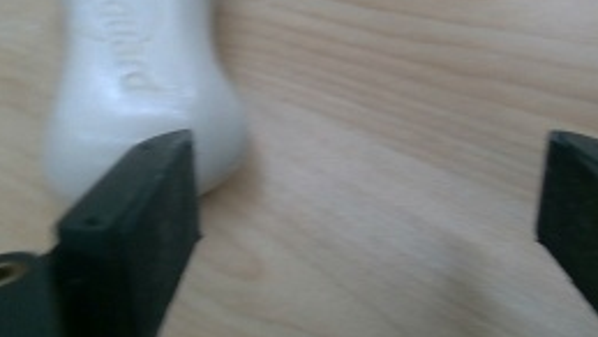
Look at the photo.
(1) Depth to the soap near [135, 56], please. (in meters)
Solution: Approx. 0.124 m.
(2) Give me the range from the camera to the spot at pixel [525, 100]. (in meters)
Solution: Approx. 0.145 m.
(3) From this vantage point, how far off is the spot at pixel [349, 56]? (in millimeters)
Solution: Approx. 155 mm.
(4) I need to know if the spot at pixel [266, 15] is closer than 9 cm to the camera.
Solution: No.
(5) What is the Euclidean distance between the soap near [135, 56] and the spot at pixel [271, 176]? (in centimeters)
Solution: Approx. 4.7 cm.
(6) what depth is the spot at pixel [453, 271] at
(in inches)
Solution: Approx. 5.0 in.
